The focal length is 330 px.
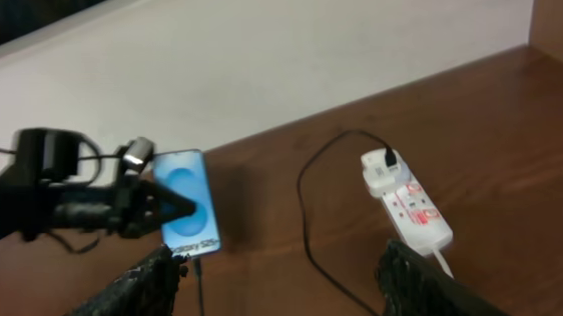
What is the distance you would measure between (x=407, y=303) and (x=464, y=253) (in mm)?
432

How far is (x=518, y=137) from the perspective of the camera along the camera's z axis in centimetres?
54.8

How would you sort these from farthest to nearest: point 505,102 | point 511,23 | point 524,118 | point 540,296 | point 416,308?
point 511,23
point 505,102
point 524,118
point 540,296
point 416,308

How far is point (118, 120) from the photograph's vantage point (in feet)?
2.315

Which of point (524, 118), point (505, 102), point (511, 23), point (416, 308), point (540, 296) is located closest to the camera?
point (416, 308)

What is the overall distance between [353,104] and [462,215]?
36.1 centimetres

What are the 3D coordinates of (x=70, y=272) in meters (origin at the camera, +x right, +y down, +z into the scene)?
(-0.440, 0.239, 0.659)

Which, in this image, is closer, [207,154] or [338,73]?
[338,73]

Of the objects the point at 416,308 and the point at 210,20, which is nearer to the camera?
the point at 416,308

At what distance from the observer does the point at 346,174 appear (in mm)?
612

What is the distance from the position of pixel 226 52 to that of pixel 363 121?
1.051ft

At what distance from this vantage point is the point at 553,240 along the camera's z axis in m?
0.420

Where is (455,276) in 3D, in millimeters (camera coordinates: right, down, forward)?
(224, 153, 426)

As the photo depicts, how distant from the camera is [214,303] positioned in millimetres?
508

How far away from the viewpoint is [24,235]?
35.6 cm

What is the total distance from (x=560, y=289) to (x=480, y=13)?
0.545 metres

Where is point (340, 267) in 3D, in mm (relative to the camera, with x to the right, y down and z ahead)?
(86, 162, 485)

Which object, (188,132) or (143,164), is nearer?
(143,164)

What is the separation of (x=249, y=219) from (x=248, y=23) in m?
0.376

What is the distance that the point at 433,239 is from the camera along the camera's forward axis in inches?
17.43

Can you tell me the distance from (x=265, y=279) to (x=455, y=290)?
47.6 cm

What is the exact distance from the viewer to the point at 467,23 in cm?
68.5

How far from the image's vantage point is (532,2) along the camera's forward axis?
2.211ft
